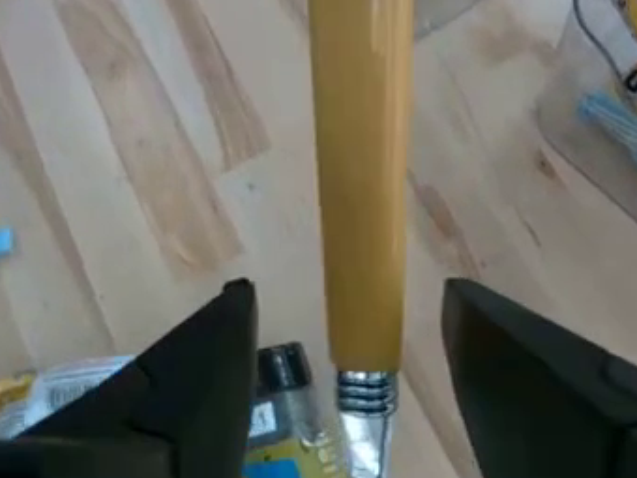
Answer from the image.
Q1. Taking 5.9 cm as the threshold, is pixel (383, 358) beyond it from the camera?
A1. yep

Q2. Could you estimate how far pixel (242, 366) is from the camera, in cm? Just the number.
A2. 8.7

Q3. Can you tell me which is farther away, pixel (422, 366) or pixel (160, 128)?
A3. pixel (160, 128)

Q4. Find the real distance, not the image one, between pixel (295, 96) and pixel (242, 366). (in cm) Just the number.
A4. 30.1

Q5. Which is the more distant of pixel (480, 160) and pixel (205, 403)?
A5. pixel (480, 160)

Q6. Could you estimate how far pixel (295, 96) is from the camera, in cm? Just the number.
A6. 36.9

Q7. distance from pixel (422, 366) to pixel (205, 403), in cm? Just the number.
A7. 26.5

